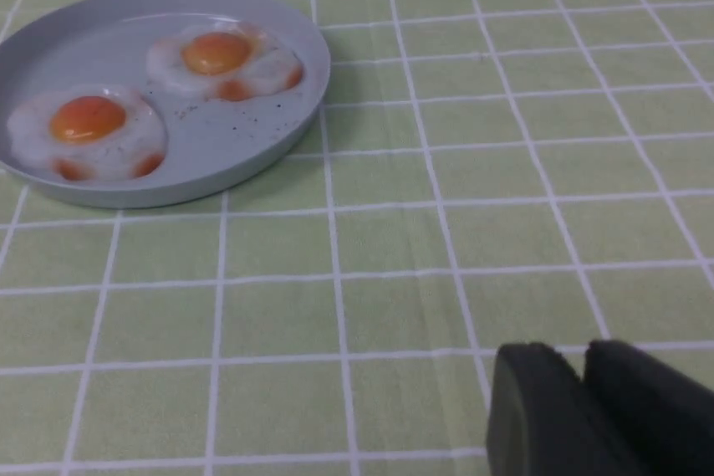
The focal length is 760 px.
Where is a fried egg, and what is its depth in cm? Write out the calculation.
Pixel: (225, 62)
Edges: (146, 61), (299, 61)
Size in the image = 299 - 146 = 153 px
Actual size: about 8.5 cm
Depth = focal length * actual size / size in the image = 760 * 8.5 / 153 = 42.2 cm
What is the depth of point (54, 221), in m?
0.345
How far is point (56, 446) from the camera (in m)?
0.261
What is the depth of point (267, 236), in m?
0.327
